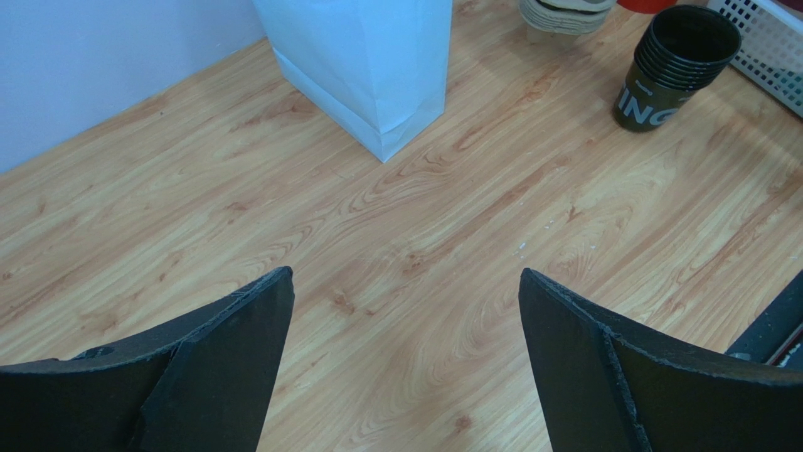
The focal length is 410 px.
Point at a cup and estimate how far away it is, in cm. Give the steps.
Location: (690, 43)
Opposite edges: (640, 41), (696, 91)
Span in pixels = √((696 − 640)² + (91 − 41)²) = 75 px
Physical span ≈ 8.1 cm
Distance = focal length × physical span / span in pixels = 410 × 8.1 / 75 = 44.3 cm
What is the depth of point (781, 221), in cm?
46.7
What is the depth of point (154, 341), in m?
0.08
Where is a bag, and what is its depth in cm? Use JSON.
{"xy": [361, 49], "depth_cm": 36.1}
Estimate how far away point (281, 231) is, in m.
0.48
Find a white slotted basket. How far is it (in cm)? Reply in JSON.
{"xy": [768, 60], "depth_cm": 51.3}
